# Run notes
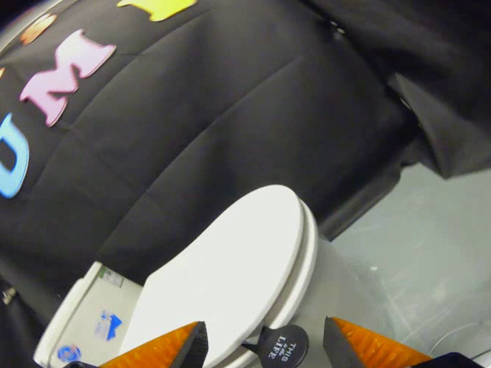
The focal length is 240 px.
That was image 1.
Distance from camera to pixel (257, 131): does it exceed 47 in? No
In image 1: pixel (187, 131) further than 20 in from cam Yes
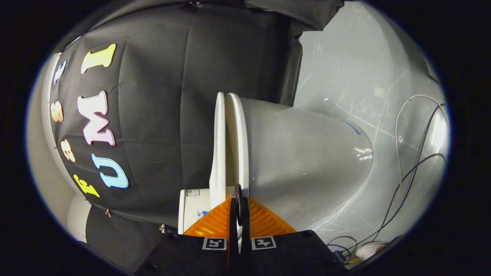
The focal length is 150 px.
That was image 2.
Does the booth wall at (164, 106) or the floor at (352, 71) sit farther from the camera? booth wall
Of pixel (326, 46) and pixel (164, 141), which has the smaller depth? pixel (326, 46)
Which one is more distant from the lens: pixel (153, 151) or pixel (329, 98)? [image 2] pixel (153, 151)
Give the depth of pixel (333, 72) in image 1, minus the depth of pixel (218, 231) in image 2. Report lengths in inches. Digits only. 22.4
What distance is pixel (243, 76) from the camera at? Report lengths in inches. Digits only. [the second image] 23.8
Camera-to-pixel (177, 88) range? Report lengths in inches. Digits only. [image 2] 22.3
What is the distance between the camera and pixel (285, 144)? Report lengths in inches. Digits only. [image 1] 27.1
